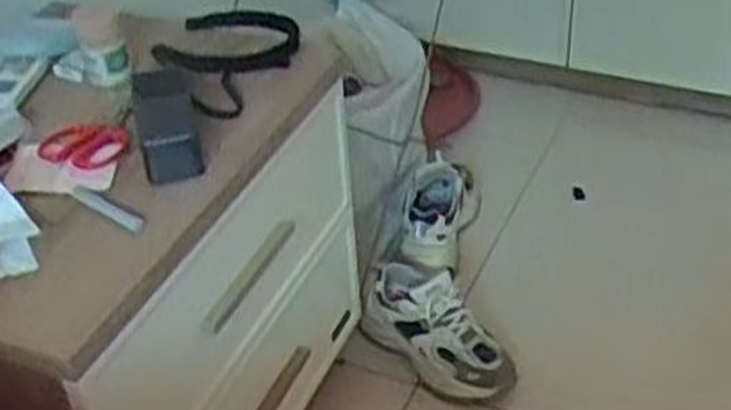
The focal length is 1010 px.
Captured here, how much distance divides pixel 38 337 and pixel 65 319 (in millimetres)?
25

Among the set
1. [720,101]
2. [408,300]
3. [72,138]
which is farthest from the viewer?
[720,101]

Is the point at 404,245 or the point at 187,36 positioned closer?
the point at 187,36

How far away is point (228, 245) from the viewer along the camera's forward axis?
99.4 cm

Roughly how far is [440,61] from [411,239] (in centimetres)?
42.8

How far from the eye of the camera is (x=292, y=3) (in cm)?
162.1

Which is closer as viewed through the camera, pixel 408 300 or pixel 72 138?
pixel 72 138

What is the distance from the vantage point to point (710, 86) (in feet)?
5.229

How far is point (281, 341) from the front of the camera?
45.13 inches

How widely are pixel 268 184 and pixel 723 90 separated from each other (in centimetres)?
90.6

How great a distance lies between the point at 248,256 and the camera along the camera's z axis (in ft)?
3.399

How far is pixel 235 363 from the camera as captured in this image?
105.5 centimetres

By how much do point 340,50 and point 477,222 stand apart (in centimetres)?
34.1

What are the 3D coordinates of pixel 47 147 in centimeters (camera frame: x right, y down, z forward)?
(-30.4, -5.6, 97.8)

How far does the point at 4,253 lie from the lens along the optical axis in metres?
0.848

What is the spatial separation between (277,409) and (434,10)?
840 millimetres

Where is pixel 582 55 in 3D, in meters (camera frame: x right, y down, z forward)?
(0.379, -0.261, 1.745)

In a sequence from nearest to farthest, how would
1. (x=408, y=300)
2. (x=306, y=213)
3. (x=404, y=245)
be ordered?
(x=306, y=213), (x=408, y=300), (x=404, y=245)

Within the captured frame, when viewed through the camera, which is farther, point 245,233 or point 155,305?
point 245,233

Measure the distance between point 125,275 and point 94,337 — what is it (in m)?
0.068

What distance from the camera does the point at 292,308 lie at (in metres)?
1.152

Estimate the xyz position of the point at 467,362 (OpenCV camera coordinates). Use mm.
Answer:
(130, 200, 1279)

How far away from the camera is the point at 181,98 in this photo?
94.5 cm
